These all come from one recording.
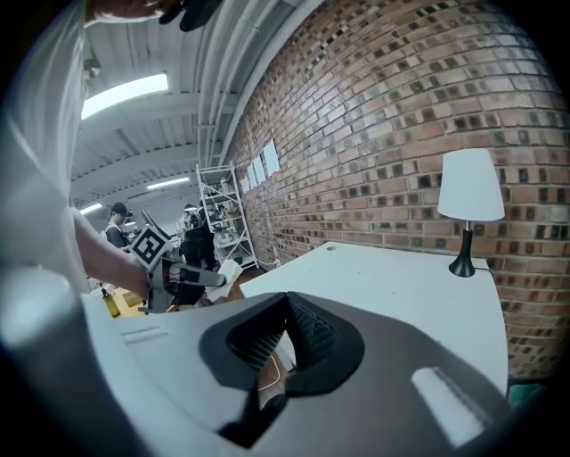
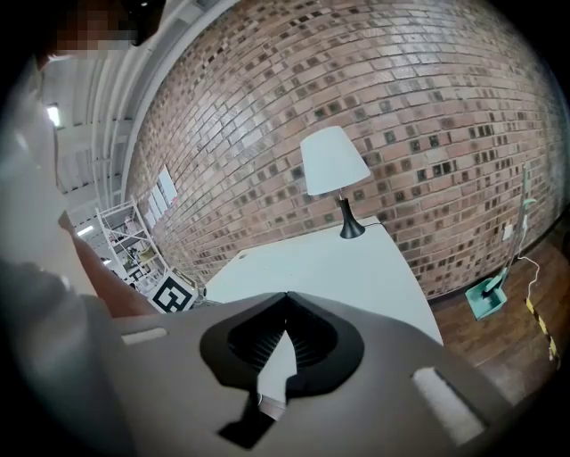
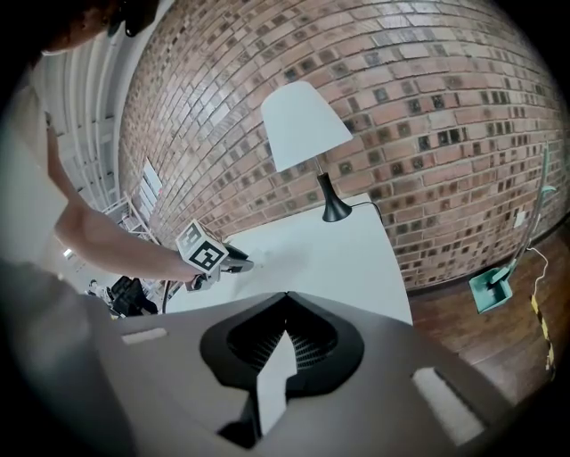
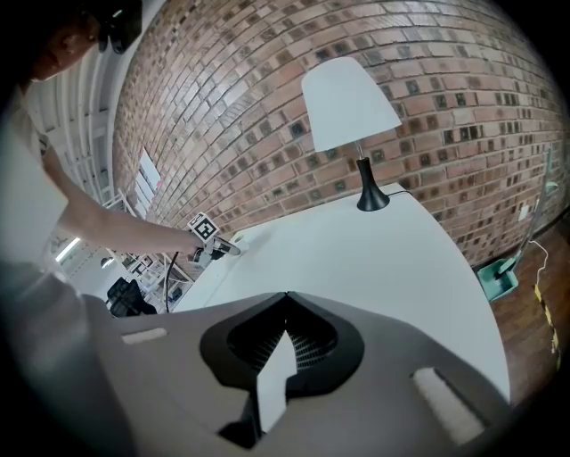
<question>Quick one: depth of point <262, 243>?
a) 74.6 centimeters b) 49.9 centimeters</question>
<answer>b</answer>
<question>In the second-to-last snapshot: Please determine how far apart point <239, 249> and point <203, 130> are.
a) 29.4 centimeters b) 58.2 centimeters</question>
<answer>b</answer>
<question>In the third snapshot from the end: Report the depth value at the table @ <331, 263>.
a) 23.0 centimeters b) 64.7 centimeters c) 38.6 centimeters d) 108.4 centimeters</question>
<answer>c</answer>
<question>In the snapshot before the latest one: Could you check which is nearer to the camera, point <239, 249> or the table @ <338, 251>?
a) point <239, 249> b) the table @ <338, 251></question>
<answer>b</answer>
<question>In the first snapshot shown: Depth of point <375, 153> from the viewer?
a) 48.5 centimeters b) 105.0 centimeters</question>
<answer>a</answer>
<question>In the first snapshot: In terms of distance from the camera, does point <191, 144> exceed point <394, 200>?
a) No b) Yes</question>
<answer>b</answer>
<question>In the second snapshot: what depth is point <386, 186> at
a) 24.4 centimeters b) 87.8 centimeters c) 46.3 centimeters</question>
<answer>c</answer>
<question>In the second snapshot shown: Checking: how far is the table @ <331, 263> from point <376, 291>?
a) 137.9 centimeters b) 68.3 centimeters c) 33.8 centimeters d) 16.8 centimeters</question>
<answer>d</answer>
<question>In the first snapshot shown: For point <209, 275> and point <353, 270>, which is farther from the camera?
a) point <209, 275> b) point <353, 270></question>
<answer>b</answer>
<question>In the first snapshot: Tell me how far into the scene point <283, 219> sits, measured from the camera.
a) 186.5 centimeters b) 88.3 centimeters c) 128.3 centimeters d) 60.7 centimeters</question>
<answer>c</answer>
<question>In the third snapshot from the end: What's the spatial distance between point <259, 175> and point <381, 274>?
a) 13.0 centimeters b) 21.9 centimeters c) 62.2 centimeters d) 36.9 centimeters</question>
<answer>c</answer>
